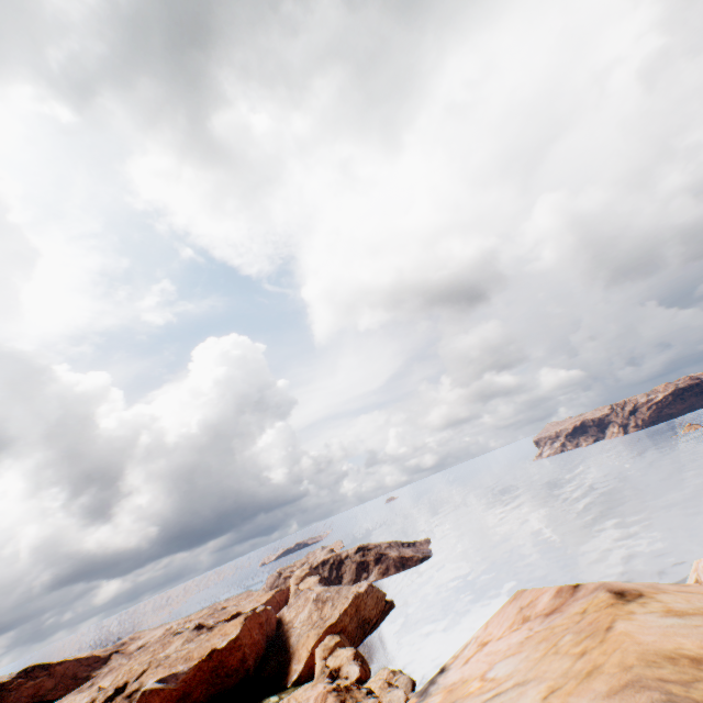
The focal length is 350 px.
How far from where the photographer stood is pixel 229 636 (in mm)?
62125

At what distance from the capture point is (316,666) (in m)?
54.2

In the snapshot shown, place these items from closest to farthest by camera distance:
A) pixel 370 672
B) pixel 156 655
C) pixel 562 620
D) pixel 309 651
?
pixel 562 620 → pixel 370 672 → pixel 309 651 → pixel 156 655

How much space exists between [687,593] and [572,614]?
1.33 metres

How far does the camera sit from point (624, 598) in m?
4.21

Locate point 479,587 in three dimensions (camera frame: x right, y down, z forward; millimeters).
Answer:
(25098, 46210, 68938)

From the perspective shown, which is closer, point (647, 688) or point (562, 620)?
point (647, 688)

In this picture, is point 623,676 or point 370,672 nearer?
point 623,676

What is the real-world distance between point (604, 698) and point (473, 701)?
7.33ft

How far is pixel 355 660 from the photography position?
5334cm

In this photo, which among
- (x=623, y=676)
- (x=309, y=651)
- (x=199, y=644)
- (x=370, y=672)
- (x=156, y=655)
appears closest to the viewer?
(x=623, y=676)

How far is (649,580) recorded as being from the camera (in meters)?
48.9

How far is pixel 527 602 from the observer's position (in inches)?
255

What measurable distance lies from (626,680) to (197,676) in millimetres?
75247

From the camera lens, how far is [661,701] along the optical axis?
2117 mm

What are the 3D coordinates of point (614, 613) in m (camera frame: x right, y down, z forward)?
(2.77, 2.76, 3.70)

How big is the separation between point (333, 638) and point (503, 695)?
72.8 meters

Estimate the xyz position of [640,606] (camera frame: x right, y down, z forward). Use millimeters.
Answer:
(3186, 2811, 3869)

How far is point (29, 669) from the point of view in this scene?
73000 millimetres

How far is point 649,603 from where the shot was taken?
3971 mm

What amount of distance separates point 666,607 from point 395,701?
5429 centimetres

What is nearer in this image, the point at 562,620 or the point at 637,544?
the point at 562,620

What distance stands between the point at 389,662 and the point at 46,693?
2894 inches
